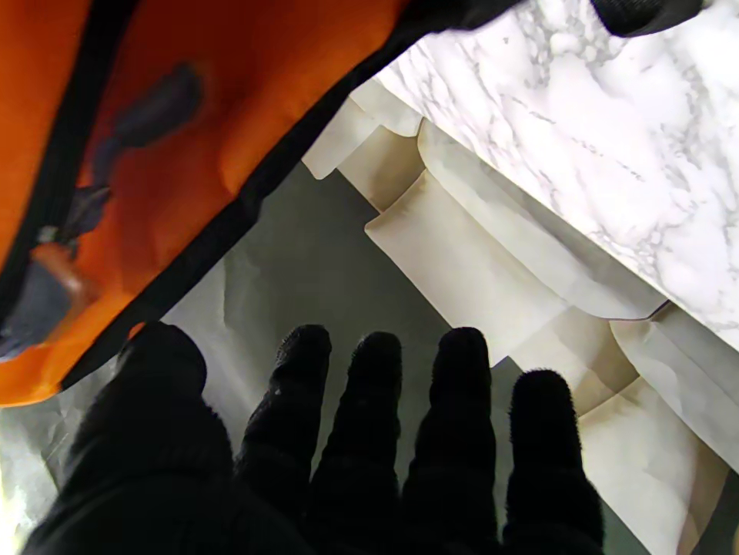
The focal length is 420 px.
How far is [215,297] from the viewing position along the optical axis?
28.24 inches

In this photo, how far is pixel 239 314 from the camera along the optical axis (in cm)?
70.2

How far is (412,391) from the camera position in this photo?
647 mm

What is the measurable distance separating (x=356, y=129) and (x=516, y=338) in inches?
17.89

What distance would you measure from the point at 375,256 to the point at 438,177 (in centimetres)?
16.5

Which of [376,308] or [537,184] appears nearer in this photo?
[537,184]

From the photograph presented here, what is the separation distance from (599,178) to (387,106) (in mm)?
490

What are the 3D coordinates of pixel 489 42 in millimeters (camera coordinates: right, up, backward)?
(80, 158, -297)

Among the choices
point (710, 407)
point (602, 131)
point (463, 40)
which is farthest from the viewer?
point (710, 407)

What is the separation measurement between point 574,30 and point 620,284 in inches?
17.61

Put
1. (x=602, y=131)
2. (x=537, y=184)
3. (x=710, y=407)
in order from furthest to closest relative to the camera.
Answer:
(x=710, y=407) → (x=537, y=184) → (x=602, y=131)

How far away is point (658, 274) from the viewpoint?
1.219ft

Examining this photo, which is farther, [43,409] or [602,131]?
[43,409]

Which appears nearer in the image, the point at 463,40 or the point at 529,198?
the point at 463,40

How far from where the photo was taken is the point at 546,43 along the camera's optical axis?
0.25 meters

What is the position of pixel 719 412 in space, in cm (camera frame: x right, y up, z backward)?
(42.7, -16.6, -53.9)

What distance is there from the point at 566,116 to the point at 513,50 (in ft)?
0.18

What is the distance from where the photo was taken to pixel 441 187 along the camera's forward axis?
71.4 centimetres

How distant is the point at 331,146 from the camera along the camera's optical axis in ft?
2.53

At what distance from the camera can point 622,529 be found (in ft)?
1.81

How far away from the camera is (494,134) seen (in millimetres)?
402

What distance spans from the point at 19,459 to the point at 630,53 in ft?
3.56

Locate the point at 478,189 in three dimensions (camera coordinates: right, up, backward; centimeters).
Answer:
(16.7, 13.6, -67.7)
